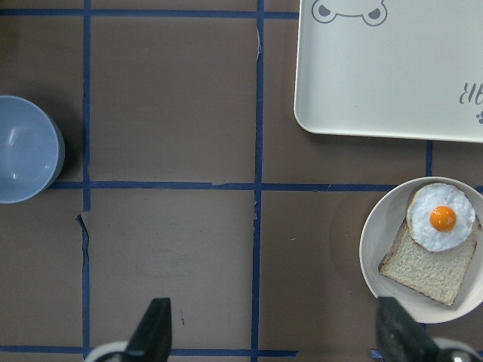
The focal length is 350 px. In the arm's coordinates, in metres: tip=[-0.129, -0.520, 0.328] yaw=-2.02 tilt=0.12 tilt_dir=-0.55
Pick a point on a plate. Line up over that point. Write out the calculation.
Plate: at (373, 248)
Spot straight below the gripper: (251, 224)
Gap right in the picture ~ 0.169 m
Gap up in the picture ~ -0.036 m
Picture right, in the arm's axes = (cos(yaw), sin(yaw)) = (cos(-2.02), sin(-2.02)) = (-0.434, -0.901)
Picture up, in the arm's axes = (-sin(yaw), cos(yaw)) = (0.901, -0.434)
Move = gap right * picture right + gap up * picture up = 0.169 * (-0.434, -0.901) + (-0.036) * (0.901, -0.434) = (-0.106, -0.137) m
Target = tip + move = (-0.129, -0.520) + (-0.106, -0.137) = (-0.235, -0.657) m
Distance to move = sqrt((-0.106)**2 + (-0.137)**2) = 0.173 m
Lined up before the move (within 0.02 m)? 0.173 >= 0.02, so no
